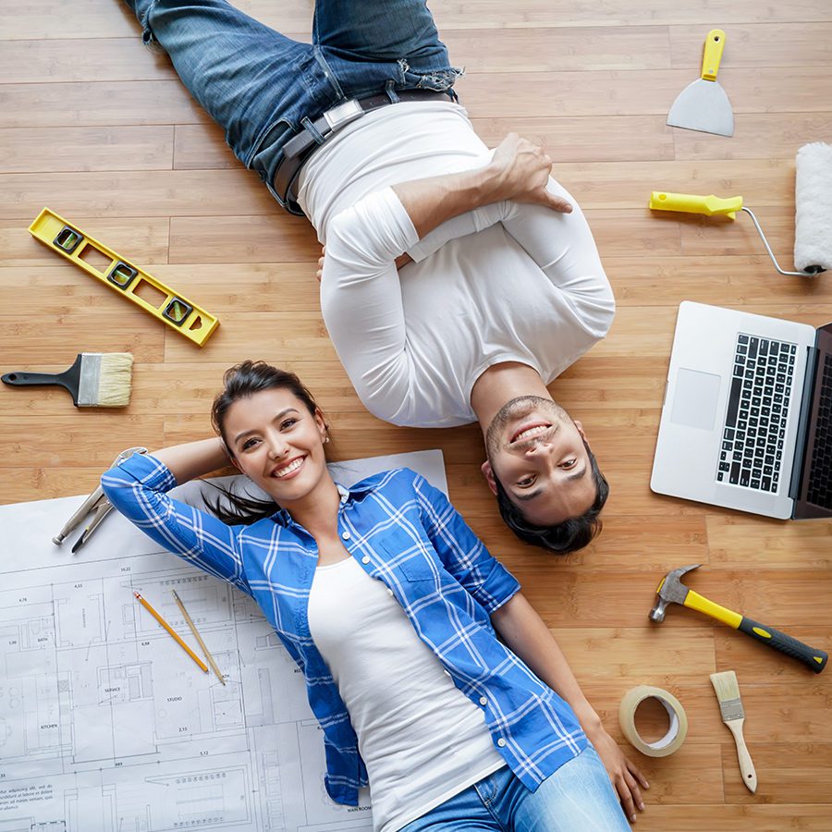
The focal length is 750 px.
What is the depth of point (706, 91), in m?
1.832
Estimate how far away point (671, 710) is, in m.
1.598
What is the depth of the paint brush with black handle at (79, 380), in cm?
173.1
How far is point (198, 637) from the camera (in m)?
1.645
